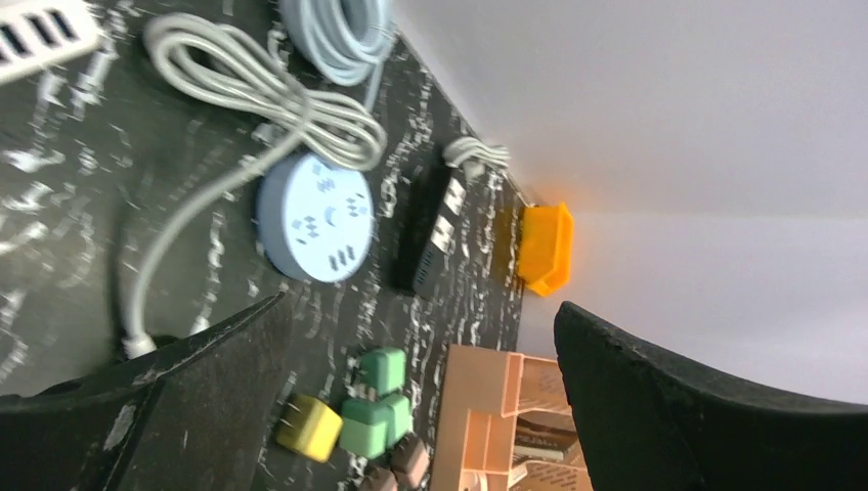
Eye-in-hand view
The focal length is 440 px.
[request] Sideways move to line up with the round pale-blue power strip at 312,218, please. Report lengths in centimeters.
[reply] 8.6 centimeters to the left, more or less.
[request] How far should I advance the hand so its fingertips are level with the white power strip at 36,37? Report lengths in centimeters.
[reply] Estimated 13.2 centimeters.
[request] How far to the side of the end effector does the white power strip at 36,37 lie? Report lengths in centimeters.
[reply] That's 18.6 centimeters to the left.
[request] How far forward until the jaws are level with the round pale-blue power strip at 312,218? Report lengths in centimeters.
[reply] Close to 15.8 centimeters.
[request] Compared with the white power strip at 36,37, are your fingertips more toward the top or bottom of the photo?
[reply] The fingertips are nearer the bottom of the photo than the white power strip at 36,37.
